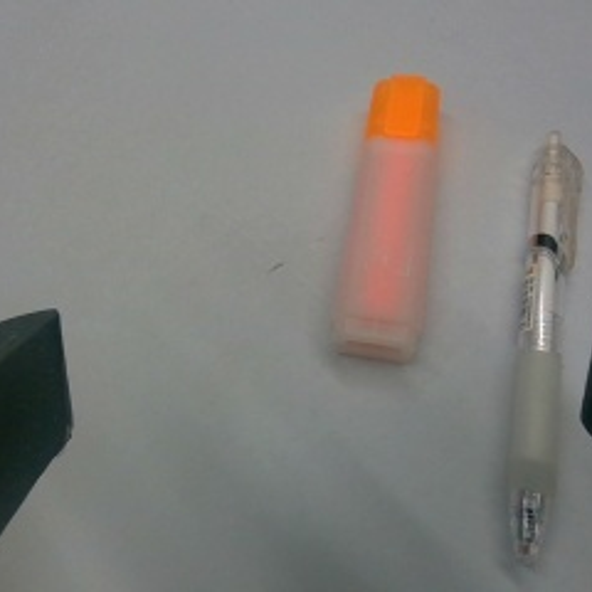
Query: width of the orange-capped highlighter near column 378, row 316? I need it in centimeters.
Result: 2.5 cm
